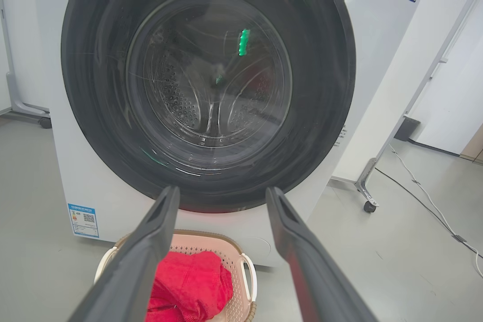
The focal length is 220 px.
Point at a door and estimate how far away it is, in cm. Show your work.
Pixel: (320, 89)
Edges: (71, 106), (349, 106)
Apparent span = 349 - 71 = 278 px
Real span ≈ 47.4 cm
Depth = focal length × real span / apparent span = 220 × 47.4 / 278 = 37.5 cm
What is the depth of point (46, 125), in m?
0.919
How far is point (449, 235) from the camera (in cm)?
115.6
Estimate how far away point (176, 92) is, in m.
0.432
